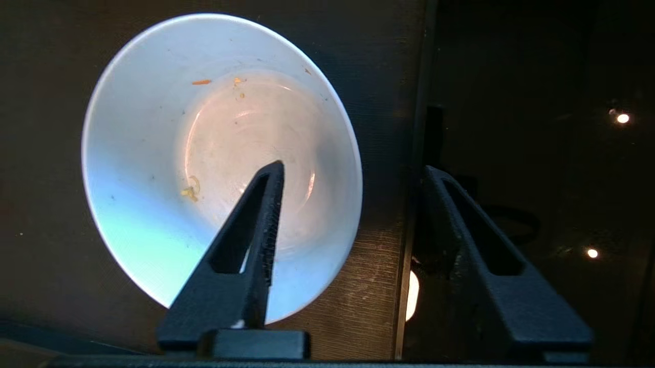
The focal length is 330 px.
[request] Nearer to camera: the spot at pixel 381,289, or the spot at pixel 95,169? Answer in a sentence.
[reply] The spot at pixel 95,169 is nearer the lens.
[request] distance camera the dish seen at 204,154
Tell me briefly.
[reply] Maybe 187 mm.
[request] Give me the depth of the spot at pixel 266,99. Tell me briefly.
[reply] Around 174 mm.
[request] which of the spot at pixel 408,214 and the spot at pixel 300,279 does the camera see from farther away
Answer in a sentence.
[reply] That's the spot at pixel 408,214.
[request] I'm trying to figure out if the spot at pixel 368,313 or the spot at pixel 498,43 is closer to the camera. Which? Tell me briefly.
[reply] Closer: the spot at pixel 498,43
